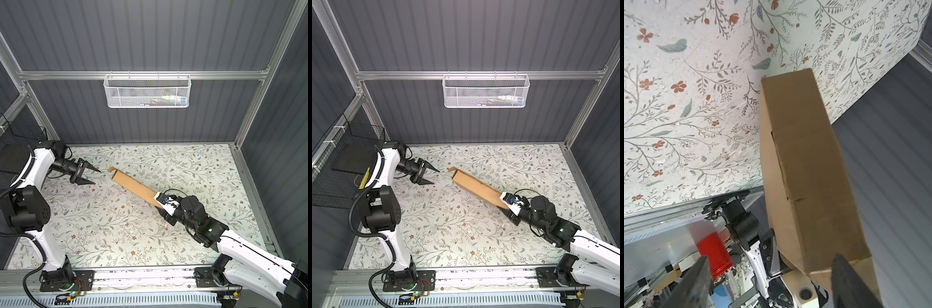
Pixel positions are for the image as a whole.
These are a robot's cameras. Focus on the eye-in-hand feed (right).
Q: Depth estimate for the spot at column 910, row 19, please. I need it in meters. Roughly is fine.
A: That's 0.51 m.
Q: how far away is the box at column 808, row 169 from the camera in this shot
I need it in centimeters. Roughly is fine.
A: 18 cm.
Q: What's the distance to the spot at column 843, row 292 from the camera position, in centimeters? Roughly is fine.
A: Around 8 cm.
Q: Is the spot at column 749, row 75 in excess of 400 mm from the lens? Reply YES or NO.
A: NO
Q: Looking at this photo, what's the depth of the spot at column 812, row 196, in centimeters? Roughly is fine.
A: The depth is 17 cm.
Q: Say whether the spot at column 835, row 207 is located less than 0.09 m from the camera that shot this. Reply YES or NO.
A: NO
